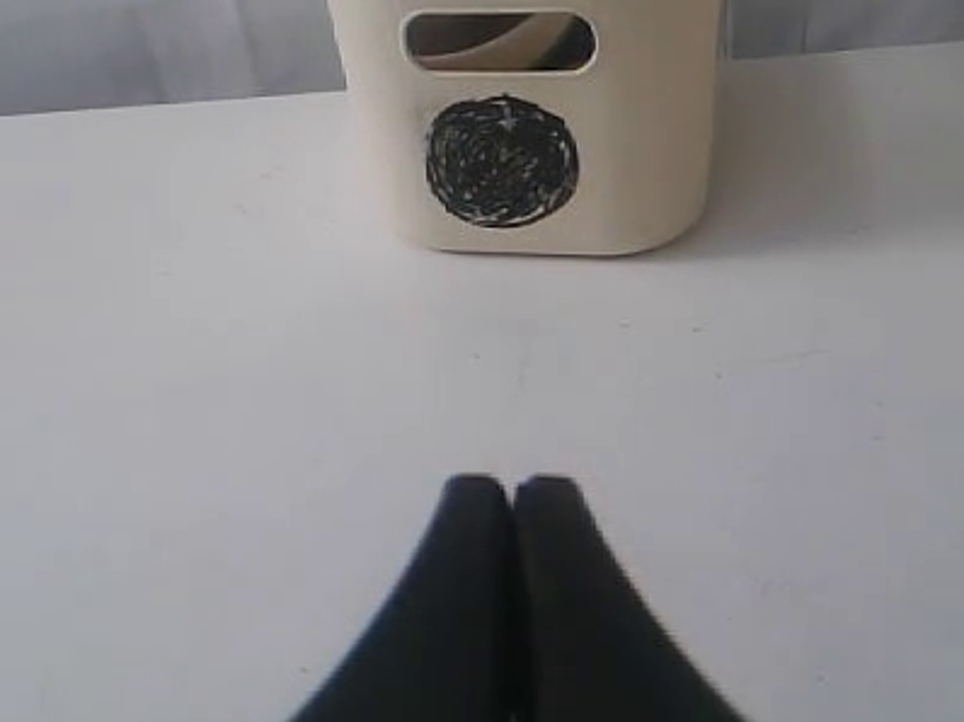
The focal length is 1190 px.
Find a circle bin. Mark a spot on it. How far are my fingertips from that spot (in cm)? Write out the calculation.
Where the fingertips would meet: pixel (511, 562), depth ≈ 12.0 cm
Circle bin: pixel (587, 158), depth ≈ 49.2 cm
Forward = object depth − fingertip depth = 49.2 − 12.0 = 37.2 cm
Right of the fingertips ≈ 3.7 cm
Down from the fingertips ≈ -6.7 cm
Total distance = √(forward² + right² + down²) = √(37.2² + 3.7² + (-6.7)²) = 38.0 cm
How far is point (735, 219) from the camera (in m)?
0.55
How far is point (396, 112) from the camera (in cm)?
50.0
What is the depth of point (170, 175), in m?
0.65
